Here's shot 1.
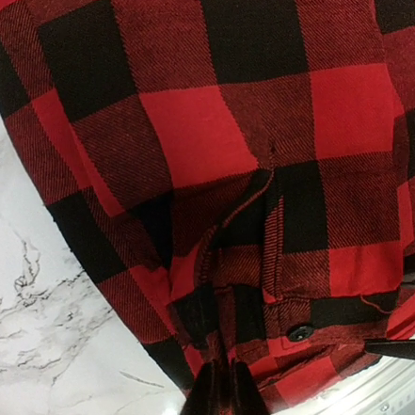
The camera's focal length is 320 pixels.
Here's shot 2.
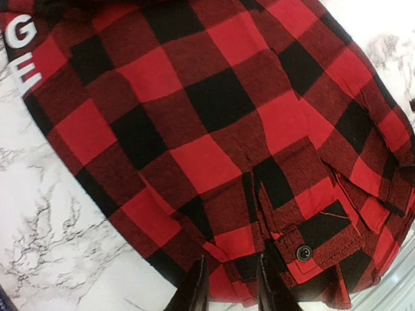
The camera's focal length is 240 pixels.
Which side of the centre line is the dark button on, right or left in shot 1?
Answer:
Right.
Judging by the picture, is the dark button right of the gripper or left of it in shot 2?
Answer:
Right.
